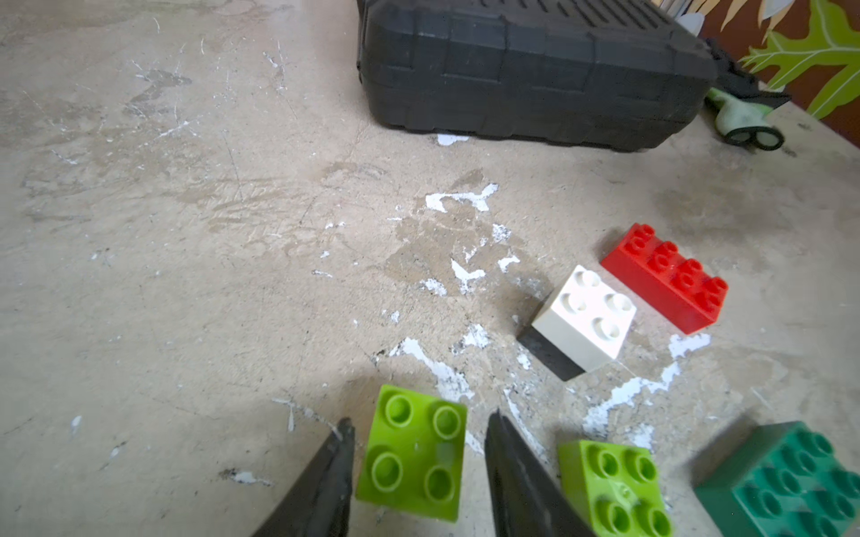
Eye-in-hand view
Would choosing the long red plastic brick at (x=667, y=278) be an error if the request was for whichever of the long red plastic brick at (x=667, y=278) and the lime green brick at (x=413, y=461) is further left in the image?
Yes

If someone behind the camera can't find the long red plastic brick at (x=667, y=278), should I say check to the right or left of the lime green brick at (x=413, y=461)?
Right

